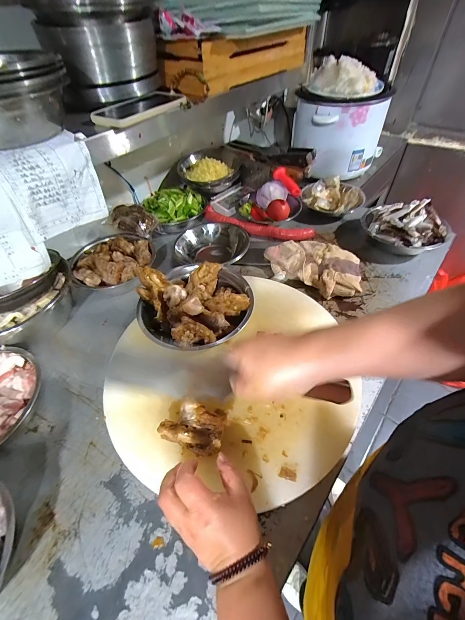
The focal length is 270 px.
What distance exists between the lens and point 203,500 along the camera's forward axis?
27.3 cm

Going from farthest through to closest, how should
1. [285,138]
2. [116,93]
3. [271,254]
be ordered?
[285,138], [271,254], [116,93]

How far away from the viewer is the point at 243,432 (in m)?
0.390

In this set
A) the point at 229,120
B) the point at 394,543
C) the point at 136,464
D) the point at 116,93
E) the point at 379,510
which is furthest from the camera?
the point at 229,120

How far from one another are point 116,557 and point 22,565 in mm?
119

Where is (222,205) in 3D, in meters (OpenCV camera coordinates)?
(-0.030, -0.326, 0.848)

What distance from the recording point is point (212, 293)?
53.6 centimetres

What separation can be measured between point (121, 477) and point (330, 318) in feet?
1.435

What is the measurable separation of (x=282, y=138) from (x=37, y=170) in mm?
1144

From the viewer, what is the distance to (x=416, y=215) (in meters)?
0.670

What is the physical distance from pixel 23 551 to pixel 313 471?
1.283 ft

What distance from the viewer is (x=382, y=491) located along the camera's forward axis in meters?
0.238

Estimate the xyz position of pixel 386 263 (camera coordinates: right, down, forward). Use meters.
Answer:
(0.388, -0.118, 0.684)

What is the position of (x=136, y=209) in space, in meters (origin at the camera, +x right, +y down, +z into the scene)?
(-0.251, -0.262, 0.709)

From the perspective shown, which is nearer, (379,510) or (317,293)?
(379,510)

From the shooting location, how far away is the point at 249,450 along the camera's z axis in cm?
37.5

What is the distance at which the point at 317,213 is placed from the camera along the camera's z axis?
81.6 cm

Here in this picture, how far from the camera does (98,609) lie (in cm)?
31.6

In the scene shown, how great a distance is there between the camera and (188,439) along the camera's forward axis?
0.358 meters

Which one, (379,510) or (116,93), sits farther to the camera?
(116,93)

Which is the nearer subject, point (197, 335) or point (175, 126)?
point (197, 335)

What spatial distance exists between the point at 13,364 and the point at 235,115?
1.019 m

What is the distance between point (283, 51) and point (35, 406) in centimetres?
93.7
